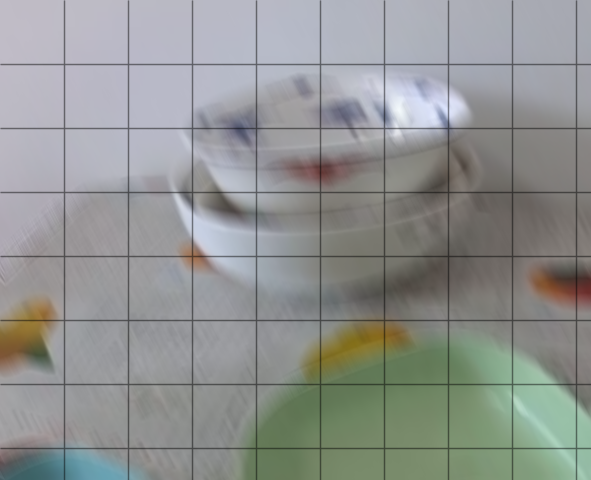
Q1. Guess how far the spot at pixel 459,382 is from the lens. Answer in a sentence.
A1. The spot at pixel 459,382 is at a depth of 25.4 cm.

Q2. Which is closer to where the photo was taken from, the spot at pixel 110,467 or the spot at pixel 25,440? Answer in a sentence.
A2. Between the spot at pixel 110,467 and the spot at pixel 25,440, the one closer to the camera is the spot at pixel 110,467.

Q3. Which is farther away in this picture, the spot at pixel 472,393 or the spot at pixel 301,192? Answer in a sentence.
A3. Out of the spot at pixel 472,393 and the spot at pixel 301,192, the one further from the camera is the spot at pixel 301,192.

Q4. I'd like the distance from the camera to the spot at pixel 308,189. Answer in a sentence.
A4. Along the camera's viewing axis, the spot at pixel 308,189 is 30.5 cm out.

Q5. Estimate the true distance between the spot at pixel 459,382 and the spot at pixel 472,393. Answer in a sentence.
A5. Measured in 3D, the distance from the spot at pixel 459,382 to the spot at pixel 472,393 is 0.8 cm.

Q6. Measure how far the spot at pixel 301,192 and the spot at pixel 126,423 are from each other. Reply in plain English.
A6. Straight-line distance, the spot at pixel 301,192 to the spot at pixel 126,423: 15.1 cm.

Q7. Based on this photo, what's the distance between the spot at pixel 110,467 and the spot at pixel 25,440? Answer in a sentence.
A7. A straight line from the spot at pixel 110,467 to the spot at pixel 25,440 would be 9.4 cm long.

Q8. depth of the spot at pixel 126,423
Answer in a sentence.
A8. The camera sees the spot at pixel 126,423 at a depth of 27.8 cm.

